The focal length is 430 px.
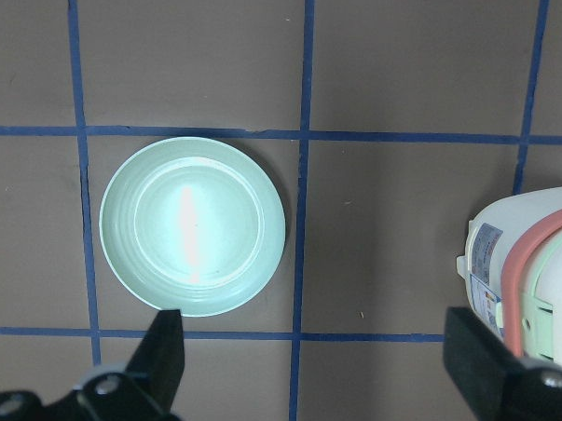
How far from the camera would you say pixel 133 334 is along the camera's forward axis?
502mm

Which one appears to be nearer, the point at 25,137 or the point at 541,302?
the point at 541,302

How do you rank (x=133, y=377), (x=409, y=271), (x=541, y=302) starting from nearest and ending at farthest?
(x=133, y=377) < (x=541, y=302) < (x=409, y=271)

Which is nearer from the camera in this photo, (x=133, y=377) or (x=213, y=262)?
(x=133, y=377)

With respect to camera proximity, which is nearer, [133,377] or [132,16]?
[133,377]

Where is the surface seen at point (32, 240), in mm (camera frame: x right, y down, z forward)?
(-282, 34, 485)

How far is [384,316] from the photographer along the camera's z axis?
50.3cm

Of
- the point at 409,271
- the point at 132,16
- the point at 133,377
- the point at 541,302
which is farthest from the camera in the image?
the point at 409,271

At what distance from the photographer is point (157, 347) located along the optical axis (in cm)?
12.1

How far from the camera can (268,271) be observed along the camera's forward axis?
48.5 cm

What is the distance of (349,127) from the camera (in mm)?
473

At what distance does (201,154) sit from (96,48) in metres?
0.157

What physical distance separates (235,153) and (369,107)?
15.4 cm

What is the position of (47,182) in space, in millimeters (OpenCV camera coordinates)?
(-260, -32, 476)

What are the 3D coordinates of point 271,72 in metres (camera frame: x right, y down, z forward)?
(-0.010, -0.149, 0.464)

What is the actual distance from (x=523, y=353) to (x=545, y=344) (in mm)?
26

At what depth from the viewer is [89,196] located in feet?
1.571

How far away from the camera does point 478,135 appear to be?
18.76 inches

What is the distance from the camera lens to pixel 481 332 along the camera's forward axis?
0.420 ft

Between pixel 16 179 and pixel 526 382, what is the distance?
0.518 meters

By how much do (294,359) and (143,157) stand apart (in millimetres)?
289

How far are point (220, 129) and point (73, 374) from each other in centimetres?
33.8

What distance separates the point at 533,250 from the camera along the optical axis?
330 mm
